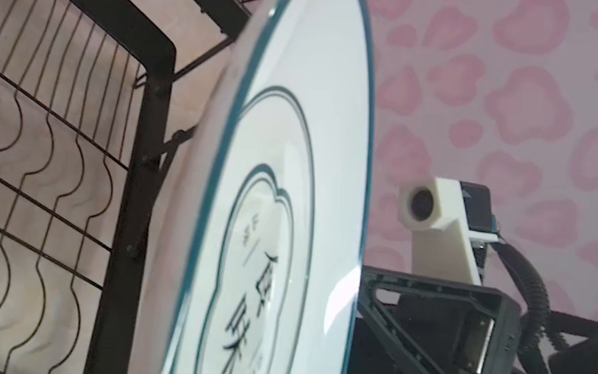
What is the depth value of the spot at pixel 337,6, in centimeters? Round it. approx. 16 centimeters
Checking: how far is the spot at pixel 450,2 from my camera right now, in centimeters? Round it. approx. 76 centimeters
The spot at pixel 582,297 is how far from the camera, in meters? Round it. approx. 0.72 meters
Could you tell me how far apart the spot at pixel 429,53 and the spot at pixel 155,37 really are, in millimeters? approx. 398 millimeters
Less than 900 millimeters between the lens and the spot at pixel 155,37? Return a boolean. true
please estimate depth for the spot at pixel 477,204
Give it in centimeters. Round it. approx. 38 centimeters
